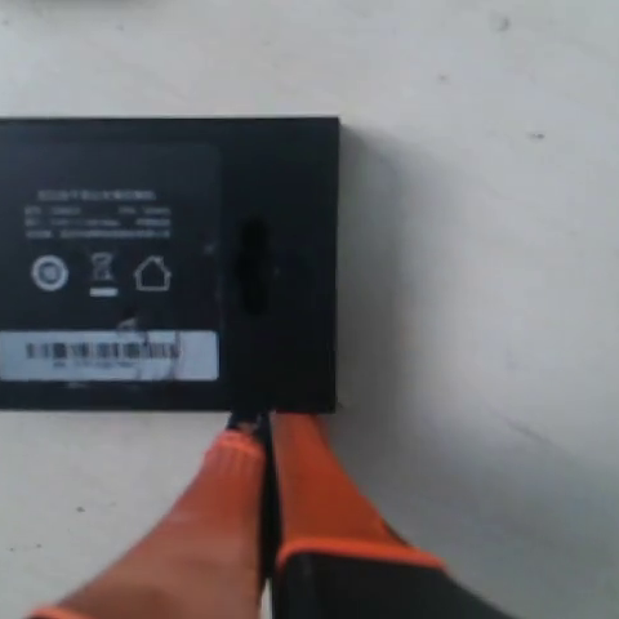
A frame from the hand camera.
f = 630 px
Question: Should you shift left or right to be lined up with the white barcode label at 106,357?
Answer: I'd say left.

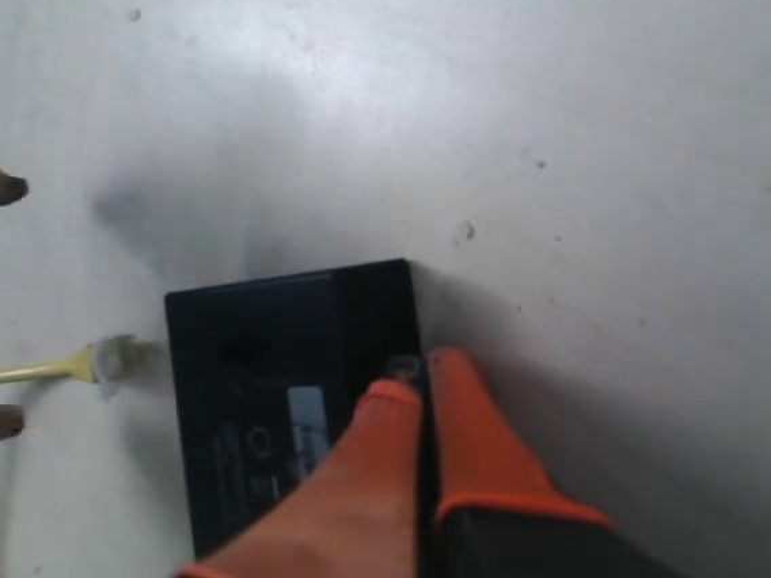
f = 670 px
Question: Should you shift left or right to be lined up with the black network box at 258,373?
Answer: I'd say left.

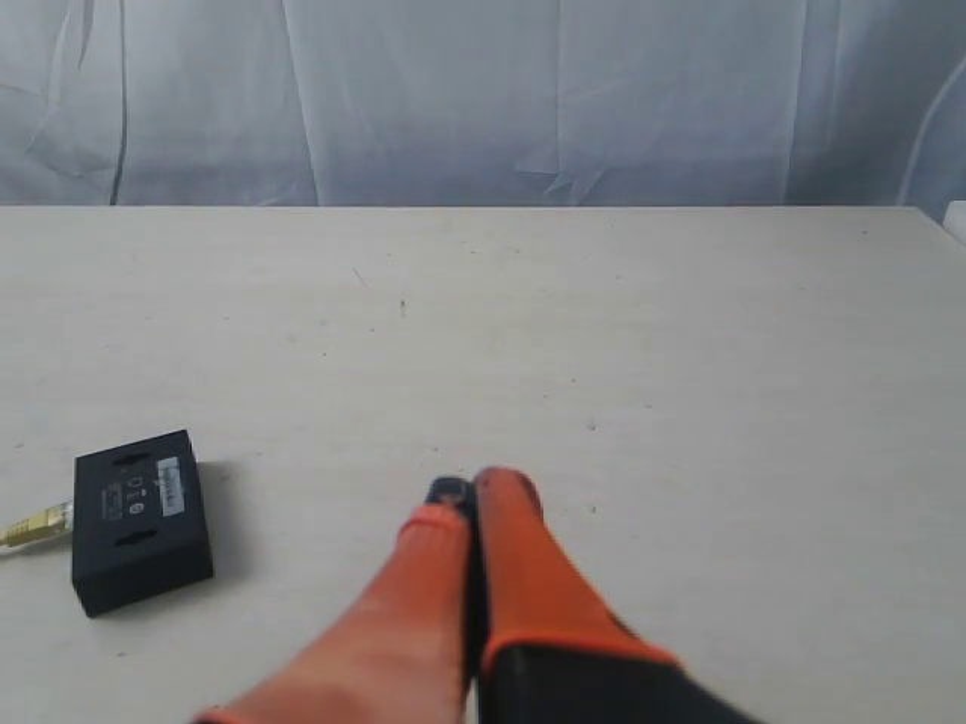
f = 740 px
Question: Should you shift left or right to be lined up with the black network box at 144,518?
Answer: I'd say left.

